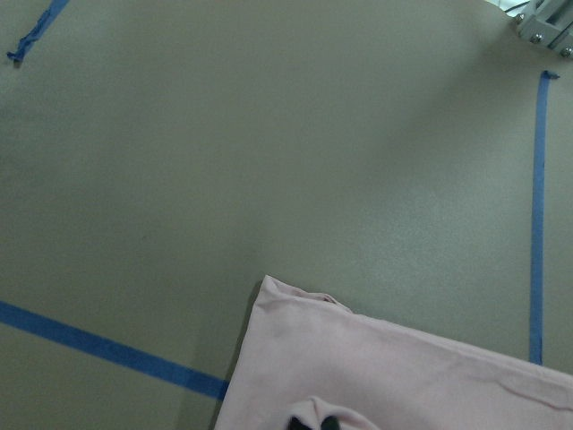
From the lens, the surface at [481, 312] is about 28.2 cm away.
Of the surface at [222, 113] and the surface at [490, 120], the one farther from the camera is the surface at [490, 120].
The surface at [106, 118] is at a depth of 28.4 cm.
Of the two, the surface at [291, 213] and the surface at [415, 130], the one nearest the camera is the surface at [291, 213].
